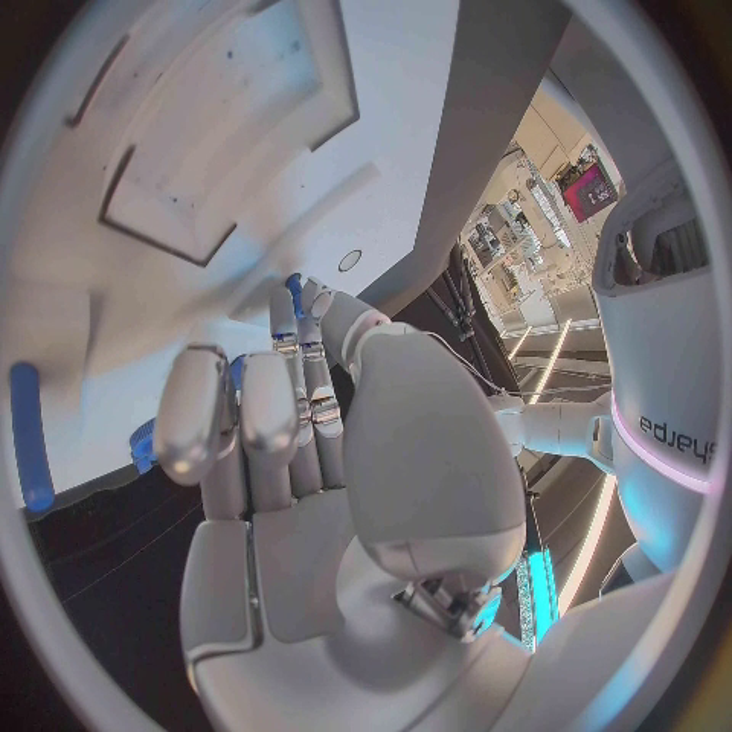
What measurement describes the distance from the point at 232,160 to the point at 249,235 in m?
0.04

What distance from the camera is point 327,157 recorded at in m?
0.07

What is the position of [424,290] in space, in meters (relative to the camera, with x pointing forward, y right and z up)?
(0.687, 0.232, 0.210)

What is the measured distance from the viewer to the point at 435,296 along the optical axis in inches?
26.98

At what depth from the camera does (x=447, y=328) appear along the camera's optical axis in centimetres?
68.3

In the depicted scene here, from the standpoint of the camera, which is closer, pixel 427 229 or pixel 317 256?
pixel 317 256

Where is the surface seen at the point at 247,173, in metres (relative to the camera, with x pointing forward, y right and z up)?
(0.044, -0.031, 0.043)

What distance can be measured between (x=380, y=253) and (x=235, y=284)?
0.14m

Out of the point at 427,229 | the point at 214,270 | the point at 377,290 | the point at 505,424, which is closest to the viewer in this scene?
the point at 214,270

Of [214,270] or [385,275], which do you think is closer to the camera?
[214,270]

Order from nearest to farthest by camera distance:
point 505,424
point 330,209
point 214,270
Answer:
point 214,270 → point 330,209 → point 505,424

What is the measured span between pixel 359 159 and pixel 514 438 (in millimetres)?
503

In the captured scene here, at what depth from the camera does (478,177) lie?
0.575 ft

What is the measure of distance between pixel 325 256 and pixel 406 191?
72 millimetres

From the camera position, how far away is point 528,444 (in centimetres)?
36.2

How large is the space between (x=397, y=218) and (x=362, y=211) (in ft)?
0.17

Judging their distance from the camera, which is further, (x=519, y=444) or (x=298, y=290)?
(x=519, y=444)

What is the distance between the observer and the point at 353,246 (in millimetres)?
148

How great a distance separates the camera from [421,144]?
94mm

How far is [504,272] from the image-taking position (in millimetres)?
3047

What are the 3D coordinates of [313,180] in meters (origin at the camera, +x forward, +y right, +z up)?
(0.075, -0.020, 0.064)

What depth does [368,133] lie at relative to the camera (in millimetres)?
72

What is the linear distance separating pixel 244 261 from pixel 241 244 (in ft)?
0.04
